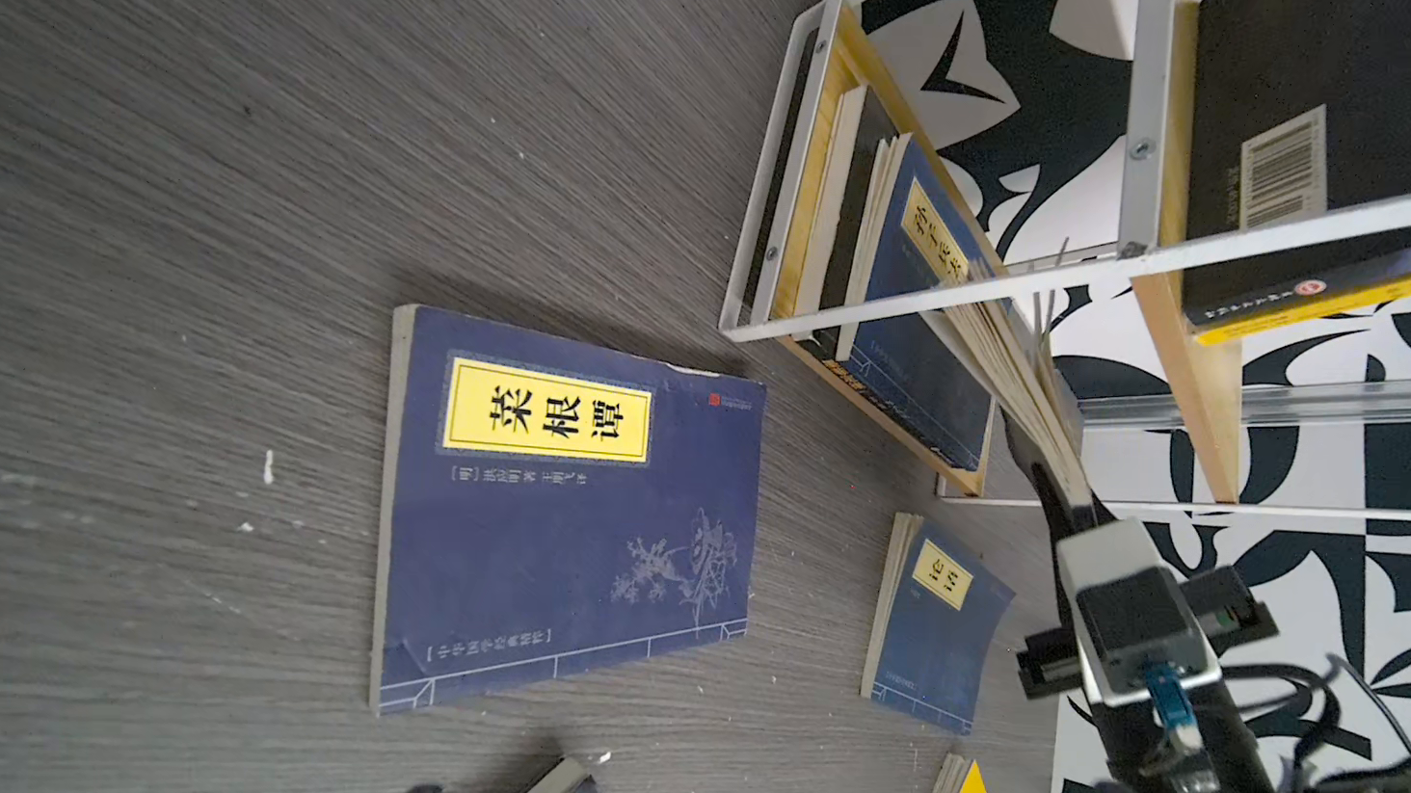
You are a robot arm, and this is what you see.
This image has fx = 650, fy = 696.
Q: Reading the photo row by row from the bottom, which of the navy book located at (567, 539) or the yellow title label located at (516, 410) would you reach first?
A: The navy book
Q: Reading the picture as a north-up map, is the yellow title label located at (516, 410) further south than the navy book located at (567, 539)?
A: No
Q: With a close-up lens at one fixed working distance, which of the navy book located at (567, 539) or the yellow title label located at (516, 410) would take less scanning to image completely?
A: The yellow title label
